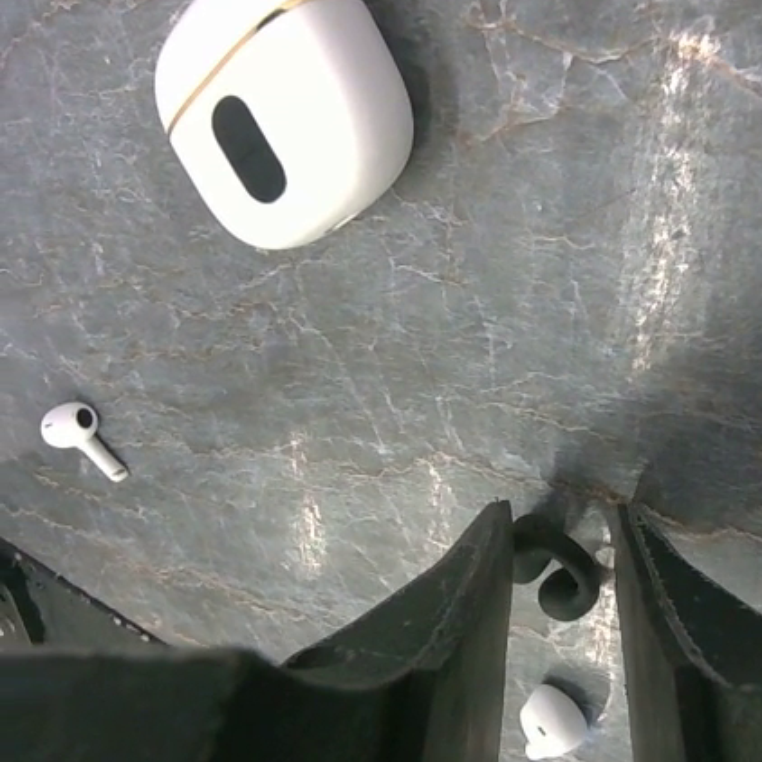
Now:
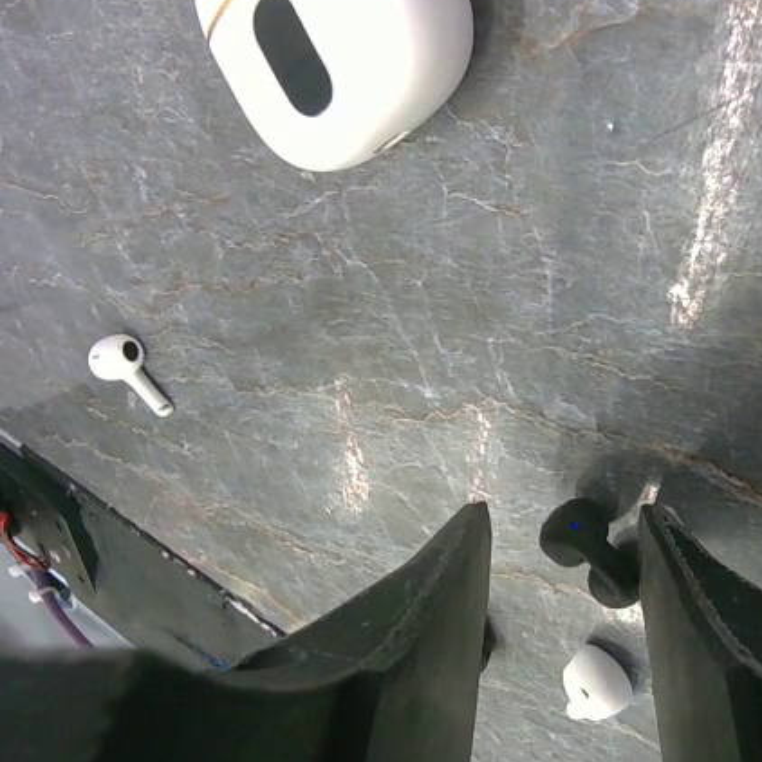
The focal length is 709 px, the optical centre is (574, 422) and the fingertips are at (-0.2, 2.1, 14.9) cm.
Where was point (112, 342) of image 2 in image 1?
[66, 410]
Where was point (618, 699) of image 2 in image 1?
[574, 735]
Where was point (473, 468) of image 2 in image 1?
[427, 519]
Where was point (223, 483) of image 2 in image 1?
[178, 545]
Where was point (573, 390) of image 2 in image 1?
[517, 443]
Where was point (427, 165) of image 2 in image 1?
[374, 240]
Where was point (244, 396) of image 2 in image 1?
[201, 458]
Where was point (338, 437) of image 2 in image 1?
[295, 495]
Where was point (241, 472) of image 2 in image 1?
[197, 533]
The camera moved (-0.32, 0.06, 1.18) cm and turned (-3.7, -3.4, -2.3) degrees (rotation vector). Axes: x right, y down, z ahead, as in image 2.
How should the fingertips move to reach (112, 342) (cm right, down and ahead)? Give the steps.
In image 1: (66, 410)
Lens distortion: too large to triangulate
Estimated depth ≈ 23.8 cm
Right of the camera ≈ -15.7 cm
Down from the camera ≈ -2.7 cm
From the fingertips = (right, down, depth) - fingertips = (-15.7, -2.7, 23.8) - (-0.2, 2.1, 14.9) = (-15.5, -4.8, 8.9) cm
Between the fingers? no
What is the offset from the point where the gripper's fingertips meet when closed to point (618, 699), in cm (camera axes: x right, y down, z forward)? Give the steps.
In image 1: (574, 735)
Lens distortion: small
Corrected for the turn = (574, 735) rotated by (3.7, 3.4, 2.3) degrees = (604, 683)
Disparity in y = 683 - 699 = -16 px
Pixels from centre = 683 - 422 = 261 px
Depth = (focal length · move down - pixels from centre · move ahead) / disparity = (709 · 0.06 - 261 · 1.18) / (-16) = (42.54 - 307.98) / (-16) = -265.44 / (-16) = 16.6 cm
Right of the camera = (x - centre x) · depth / focal length = (618 - 574) · 16.6 / 709 = 1.0 cm
Down from the camera = (y - centre y) · depth / focal length = (699 - 422) · 16.6 / 709 = 6.5 cm
From the fingertips = (right, down, depth) - fingertips = (1.0, 6.5, 16.6) - (-0.2, 2.1, 14.9) = (1.2, 4.4, 1.7) cm
Between the fingers? no
